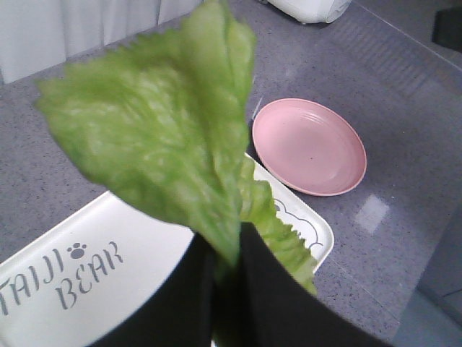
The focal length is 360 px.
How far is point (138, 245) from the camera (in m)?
0.450
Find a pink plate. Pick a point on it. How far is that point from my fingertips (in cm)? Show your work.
Where the fingertips would meet: pixel (222, 247), depth ≈ 12.0 cm
Pink plate: pixel (307, 144), depth ≈ 61.1 cm
Ahead = object depth - fingertip depth = 61.1 - 12.0 = 49.1 cm
Right of the fingertips ≈ 14.5 cm
Down from the fingertips ≈ -5.3 cm
Total distance = √(ahead² + right² + down²) = √(49.1² + 14.5² + (-5.3)²) = 51.5 cm
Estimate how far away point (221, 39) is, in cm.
9.1
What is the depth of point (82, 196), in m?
0.473
